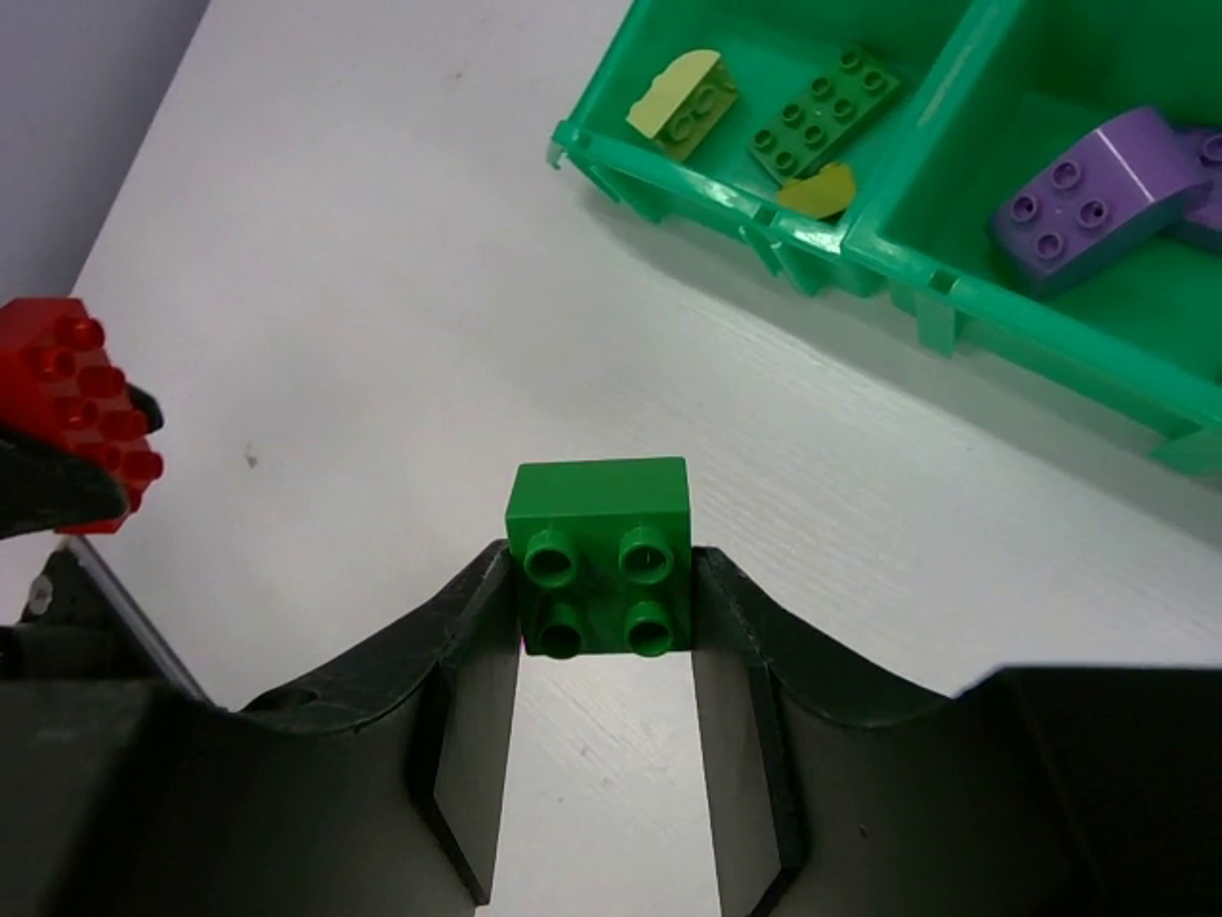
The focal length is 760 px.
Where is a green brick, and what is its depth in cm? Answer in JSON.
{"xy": [600, 530], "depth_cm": 12.9}
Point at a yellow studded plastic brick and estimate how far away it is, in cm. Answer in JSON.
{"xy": [690, 96], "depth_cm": 34.7}
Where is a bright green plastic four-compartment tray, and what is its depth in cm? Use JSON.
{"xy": [1007, 77], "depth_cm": 26.0}
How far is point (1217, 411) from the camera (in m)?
0.200
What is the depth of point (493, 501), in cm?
39.7
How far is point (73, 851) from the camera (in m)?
0.031
